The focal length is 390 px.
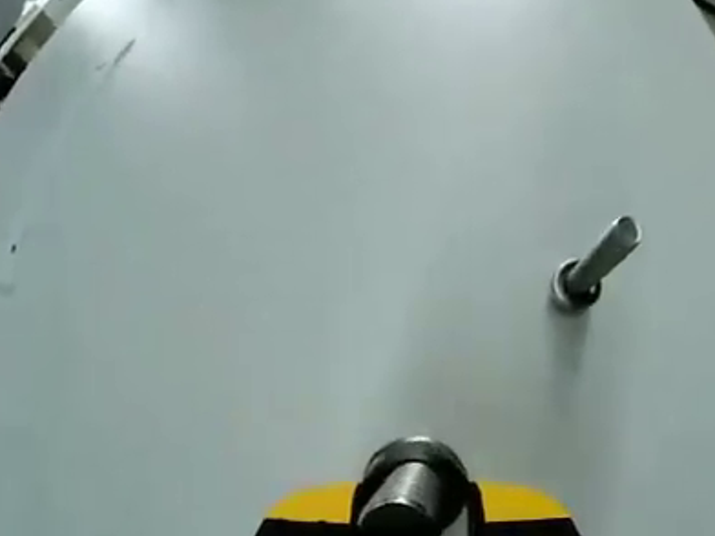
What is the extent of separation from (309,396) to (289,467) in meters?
0.032

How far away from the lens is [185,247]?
0.195 metres

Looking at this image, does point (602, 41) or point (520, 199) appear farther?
point (602, 41)

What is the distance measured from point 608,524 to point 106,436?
25.5 cm

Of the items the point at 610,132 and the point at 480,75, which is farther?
the point at 480,75

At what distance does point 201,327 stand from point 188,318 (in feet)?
0.033

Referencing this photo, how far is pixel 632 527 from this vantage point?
100mm

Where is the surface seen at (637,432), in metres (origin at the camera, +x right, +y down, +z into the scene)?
(0.112, 0.065, 0.115)

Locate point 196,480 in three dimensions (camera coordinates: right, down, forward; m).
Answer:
(-0.080, 0.096, 0.151)

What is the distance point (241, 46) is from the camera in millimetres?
255

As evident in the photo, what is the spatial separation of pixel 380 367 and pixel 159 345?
0.382ft

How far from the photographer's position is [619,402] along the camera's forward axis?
0.398 ft

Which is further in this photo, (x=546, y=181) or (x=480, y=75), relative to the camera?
(x=480, y=75)

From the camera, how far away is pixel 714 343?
0.380 ft

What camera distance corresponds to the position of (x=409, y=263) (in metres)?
0.162

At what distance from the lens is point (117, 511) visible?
15.5 centimetres

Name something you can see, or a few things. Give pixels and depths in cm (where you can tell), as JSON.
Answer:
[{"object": "bare table", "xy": [258, 234], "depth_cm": 18.5}, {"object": "stud", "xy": [597, 263], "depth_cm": 10.2}, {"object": "washer", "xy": [411, 502]}]

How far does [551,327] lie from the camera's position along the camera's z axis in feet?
0.456
